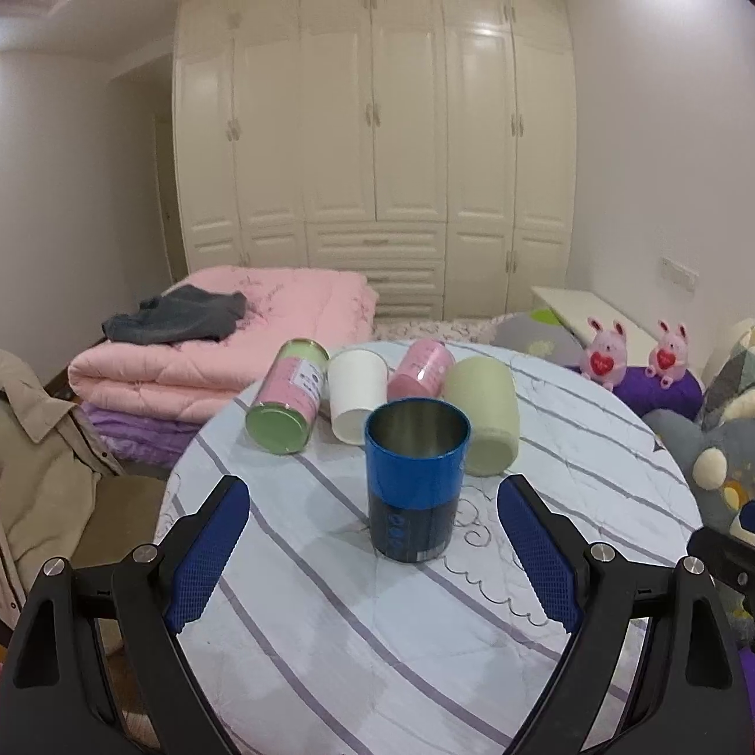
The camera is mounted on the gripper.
<question>Suppose someone exchanges the positions of the pale green cup at x=486, y=416 and the white cup at x=357, y=388; where would the white cup at x=357, y=388 sit relative to the pale green cup at x=486, y=416 in the photo, right or left?</question>
<answer>right</answer>
<question>Rotate the picture 270 degrees clockwise. Does the pale green cup at x=486, y=416 end up below or above the white cup at x=357, y=388?</question>
<answer>above</answer>
<question>Pulled directly away from the camera, would the pale green cup at x=486, y=416 lead the way ahead of the blue metal cup at x=415, y=480?</question>
<answer>yes</answer>
